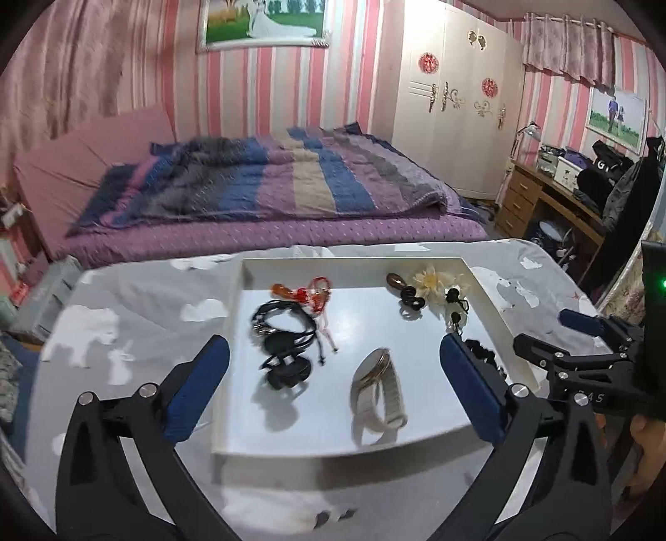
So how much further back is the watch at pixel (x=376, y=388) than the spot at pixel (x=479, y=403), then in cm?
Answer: approx. 14 centimeters
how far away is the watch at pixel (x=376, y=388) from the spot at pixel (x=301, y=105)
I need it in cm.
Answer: approx. 276 centimeters
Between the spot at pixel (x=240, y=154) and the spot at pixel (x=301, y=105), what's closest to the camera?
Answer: the spot at pixel (x=240, y=154)
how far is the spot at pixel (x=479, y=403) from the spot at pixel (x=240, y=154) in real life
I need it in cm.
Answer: approx. 164 centimeters
